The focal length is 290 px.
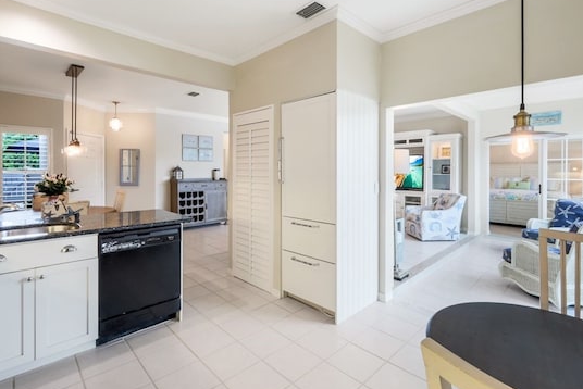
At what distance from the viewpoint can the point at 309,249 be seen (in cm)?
284

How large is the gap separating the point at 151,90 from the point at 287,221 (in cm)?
363

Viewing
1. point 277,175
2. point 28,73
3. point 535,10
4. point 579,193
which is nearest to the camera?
point 535,10

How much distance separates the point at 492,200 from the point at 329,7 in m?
6.98

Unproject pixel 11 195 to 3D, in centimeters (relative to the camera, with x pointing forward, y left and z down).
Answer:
(494, 468, 0)

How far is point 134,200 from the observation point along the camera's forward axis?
6.39 meters

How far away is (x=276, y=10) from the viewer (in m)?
2.44

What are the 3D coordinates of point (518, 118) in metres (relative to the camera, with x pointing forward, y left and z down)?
(1.75, -1.39, -0.46)

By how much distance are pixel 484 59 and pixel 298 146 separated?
5.59ft

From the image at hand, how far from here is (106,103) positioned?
593 cm

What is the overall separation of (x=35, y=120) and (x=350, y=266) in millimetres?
5754

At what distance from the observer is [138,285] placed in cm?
243

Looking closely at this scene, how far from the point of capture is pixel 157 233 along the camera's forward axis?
8.20 ft

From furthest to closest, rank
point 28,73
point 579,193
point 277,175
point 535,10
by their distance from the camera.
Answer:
point 579,193 → point 28,73 → point 277,175 → point 535,10

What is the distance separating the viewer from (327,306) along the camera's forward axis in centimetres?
272

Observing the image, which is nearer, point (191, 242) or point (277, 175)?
point (277, 175)

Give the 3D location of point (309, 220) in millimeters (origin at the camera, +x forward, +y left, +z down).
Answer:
(2810, -174, 240)

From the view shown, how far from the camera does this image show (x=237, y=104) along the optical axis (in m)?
3.59

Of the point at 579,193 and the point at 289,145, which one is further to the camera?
the point at 579,193

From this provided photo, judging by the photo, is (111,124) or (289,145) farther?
(111,124)

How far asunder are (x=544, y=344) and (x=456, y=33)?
2.39 m

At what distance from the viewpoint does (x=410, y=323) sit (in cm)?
266

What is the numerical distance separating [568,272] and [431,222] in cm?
264
